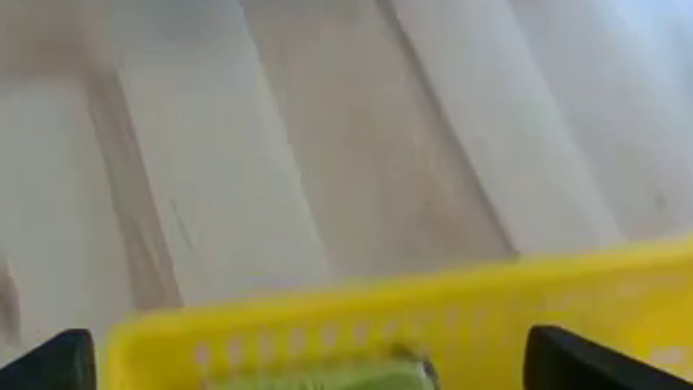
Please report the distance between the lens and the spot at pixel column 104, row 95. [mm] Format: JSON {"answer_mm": 215}
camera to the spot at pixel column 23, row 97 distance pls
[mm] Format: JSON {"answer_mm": 211}
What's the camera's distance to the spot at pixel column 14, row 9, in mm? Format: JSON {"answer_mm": 222}
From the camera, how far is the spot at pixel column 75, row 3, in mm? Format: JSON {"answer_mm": 226}
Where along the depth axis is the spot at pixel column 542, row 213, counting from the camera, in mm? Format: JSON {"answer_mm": 224}
